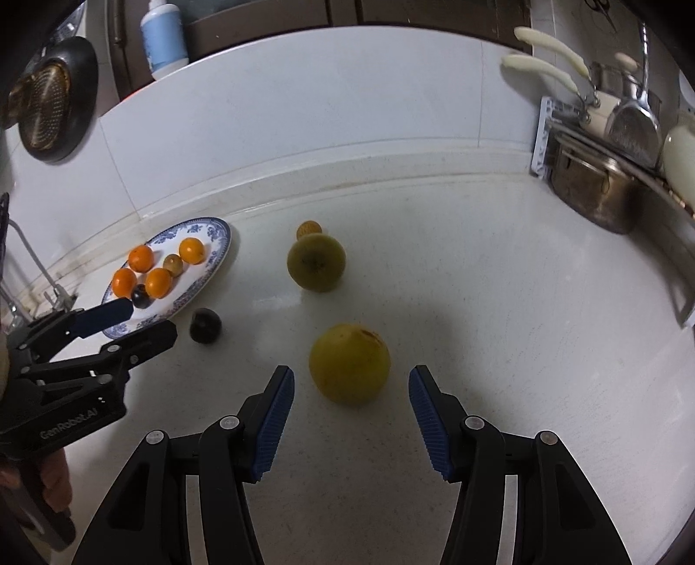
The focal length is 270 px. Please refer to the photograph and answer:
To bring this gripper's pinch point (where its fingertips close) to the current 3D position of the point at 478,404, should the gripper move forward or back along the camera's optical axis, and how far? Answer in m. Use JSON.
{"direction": "forward", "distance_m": 0.020}

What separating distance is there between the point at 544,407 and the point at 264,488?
0.619 ft

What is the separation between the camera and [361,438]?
5.70 inches

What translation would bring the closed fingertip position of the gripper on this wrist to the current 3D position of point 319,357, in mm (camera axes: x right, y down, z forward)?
(-19, -4, 16)

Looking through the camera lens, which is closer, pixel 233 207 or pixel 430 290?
pixel 430 290

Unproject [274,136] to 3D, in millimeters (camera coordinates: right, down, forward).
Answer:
(-105, -221, 305)

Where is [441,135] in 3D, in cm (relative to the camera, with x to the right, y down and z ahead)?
(14.0, -25.2, 34.3)

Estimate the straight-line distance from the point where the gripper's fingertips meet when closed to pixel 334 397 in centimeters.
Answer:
2.7

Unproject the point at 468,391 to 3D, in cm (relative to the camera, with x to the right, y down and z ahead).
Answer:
(7.6, 6.1, 15.6)

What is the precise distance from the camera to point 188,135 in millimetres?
266

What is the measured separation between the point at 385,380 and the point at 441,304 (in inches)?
3.66

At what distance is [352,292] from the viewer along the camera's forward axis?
22.7 cm

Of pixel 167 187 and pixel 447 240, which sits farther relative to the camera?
pixel 167 187

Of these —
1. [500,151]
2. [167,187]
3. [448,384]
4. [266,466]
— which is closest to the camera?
[266,466]

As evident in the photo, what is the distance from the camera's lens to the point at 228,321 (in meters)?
0.217

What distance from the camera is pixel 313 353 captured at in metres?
0.150

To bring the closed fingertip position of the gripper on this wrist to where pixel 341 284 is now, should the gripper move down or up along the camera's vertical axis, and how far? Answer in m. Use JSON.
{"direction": "up", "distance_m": 0.049}

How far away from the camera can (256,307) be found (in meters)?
0.225

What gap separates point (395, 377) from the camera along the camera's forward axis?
0.560 ft

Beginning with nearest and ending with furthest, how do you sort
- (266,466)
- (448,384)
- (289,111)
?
(266,466) → (448,384) → (289,111)

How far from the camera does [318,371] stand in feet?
0.476

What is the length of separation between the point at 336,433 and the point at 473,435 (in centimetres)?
10.2

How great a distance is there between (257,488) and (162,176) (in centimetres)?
41.1

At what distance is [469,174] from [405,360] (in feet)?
1.165

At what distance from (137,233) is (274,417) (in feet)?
1.436

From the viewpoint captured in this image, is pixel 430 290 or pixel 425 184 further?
pixel 425 184

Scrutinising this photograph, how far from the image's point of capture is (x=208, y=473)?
50 millimetres
